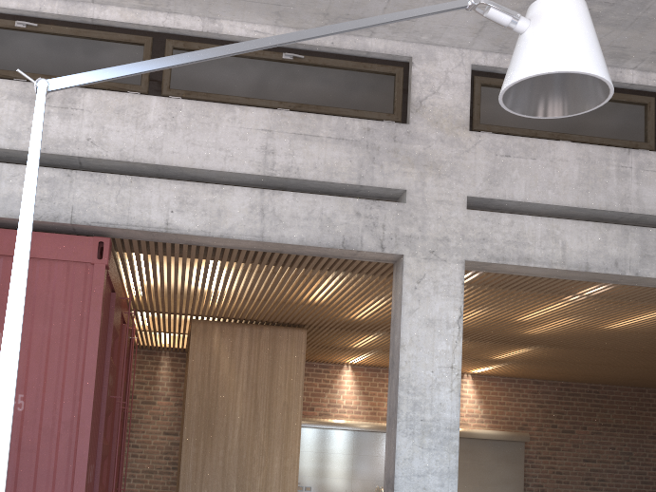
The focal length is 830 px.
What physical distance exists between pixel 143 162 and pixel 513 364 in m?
8.41

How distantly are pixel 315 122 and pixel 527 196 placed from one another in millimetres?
1918

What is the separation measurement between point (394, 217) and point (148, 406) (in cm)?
827

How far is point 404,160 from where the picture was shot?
7.21 metres

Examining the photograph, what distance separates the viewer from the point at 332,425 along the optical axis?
45.2 ft

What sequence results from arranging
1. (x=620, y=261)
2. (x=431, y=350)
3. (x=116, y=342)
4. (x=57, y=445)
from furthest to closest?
(x=116, y=342) → (x=620, y=261) → (x=431, y=350) → (x=57, y=445)

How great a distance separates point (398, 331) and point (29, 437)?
3.07m

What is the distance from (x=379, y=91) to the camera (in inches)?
293

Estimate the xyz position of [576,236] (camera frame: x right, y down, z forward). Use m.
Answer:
(2.12, -0.06, 7.34)

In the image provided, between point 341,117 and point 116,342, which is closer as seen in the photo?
point 341,117

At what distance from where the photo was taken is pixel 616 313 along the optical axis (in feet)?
29.6

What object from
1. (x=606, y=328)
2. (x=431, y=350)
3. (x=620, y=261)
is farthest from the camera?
(x=606, y=328)

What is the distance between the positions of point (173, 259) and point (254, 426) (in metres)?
2.77

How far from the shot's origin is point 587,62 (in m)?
3.38

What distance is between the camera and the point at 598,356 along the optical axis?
12.1 meters

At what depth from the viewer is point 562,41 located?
3423mm

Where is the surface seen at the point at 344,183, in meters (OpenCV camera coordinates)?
(0.13, -0.51, 7.08)

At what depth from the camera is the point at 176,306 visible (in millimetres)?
9910

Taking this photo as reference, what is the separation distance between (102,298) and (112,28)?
228cm

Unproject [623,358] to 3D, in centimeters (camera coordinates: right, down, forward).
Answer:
(425, 163, 1216)

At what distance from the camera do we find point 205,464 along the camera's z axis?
10.0 m

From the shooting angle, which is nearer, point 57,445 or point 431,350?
point 57,445

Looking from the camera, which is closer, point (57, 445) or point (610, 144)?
point (57, 445)
